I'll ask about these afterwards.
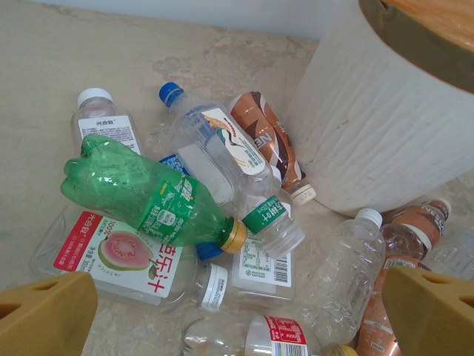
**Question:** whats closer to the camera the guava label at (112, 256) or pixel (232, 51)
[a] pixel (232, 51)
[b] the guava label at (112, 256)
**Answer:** [b] the guava label at (112, 256)

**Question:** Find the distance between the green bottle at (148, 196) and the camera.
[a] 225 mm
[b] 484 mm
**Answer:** [a] 225 mm

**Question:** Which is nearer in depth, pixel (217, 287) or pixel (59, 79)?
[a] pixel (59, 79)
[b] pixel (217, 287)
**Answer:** [b] pixel (217, 287)

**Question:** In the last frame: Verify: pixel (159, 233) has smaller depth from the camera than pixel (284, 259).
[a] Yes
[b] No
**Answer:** [a] Yes

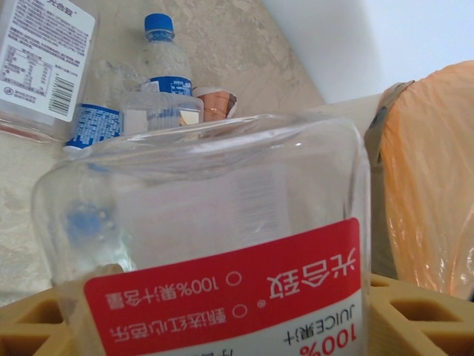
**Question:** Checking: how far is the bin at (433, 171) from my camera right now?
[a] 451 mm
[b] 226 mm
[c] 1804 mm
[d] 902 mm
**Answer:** [b] 226 mm

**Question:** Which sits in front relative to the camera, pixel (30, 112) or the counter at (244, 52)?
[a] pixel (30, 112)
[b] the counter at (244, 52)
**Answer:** [a] pixel (30, 112)

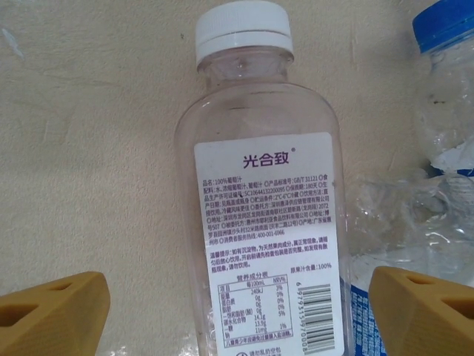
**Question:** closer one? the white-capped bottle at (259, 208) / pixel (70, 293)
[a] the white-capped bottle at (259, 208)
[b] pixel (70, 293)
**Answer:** [b] pixel (70, 293)

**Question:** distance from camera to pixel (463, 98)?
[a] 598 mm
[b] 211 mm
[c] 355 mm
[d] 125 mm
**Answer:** [d] 125 mm

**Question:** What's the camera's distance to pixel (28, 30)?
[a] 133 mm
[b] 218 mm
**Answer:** [a] 133 mm

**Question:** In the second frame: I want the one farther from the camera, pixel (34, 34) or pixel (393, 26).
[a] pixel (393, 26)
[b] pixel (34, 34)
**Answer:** [a] pixel (393, 26)

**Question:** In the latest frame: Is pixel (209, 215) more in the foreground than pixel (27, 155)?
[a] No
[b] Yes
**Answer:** [b] Yes

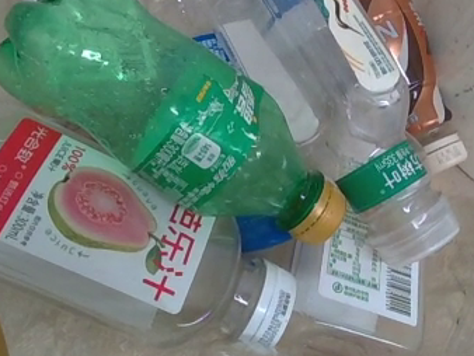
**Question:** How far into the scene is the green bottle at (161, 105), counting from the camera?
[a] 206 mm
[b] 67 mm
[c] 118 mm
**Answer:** [a] 206 mm

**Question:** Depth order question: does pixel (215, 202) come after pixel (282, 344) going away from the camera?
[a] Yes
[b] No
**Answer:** [b] No

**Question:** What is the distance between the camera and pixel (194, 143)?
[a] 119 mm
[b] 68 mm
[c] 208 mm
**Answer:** [c] 208 mm

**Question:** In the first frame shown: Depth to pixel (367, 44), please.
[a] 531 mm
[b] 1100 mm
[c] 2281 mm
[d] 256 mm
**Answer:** [d] 256 mm

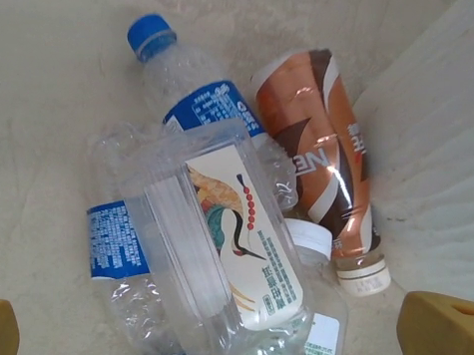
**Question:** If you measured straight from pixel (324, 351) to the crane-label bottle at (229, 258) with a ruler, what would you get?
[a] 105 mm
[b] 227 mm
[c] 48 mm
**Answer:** [a] 105 mm

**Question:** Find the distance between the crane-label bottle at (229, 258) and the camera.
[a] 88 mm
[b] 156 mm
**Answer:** [b] 156 mm

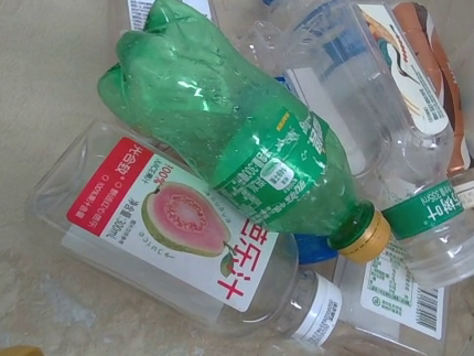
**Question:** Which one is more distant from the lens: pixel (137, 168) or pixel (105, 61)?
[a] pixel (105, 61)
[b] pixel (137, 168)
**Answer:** [a] pixel (105, 61)

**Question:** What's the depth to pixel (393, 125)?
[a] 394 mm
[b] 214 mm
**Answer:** [b] 214 mm

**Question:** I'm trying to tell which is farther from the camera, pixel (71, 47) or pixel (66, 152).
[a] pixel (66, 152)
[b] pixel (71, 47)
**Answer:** [b] pixel (71, 47)

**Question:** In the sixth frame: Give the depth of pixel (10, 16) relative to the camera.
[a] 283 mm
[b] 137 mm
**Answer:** [a] 283 mm

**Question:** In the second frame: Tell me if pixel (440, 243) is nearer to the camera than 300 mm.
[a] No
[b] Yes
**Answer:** [b] Yes

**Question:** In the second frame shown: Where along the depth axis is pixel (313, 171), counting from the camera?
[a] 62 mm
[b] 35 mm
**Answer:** [a] 62 mm

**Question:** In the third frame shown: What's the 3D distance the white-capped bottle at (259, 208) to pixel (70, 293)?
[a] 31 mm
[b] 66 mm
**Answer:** [b] 66 mm

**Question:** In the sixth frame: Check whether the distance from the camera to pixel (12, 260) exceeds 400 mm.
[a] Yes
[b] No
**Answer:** [b] No

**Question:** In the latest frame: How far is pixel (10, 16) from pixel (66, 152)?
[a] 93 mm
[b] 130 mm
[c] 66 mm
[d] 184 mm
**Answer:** [b] 130 mm

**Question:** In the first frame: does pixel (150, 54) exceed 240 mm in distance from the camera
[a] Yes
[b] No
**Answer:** [a] Yes

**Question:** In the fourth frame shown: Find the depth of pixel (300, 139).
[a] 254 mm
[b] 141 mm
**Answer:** [a] 254 mm

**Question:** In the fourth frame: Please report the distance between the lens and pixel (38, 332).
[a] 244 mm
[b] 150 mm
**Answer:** [a] 244 mm

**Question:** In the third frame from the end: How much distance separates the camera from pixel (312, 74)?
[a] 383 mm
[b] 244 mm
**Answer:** [b] 244 mm

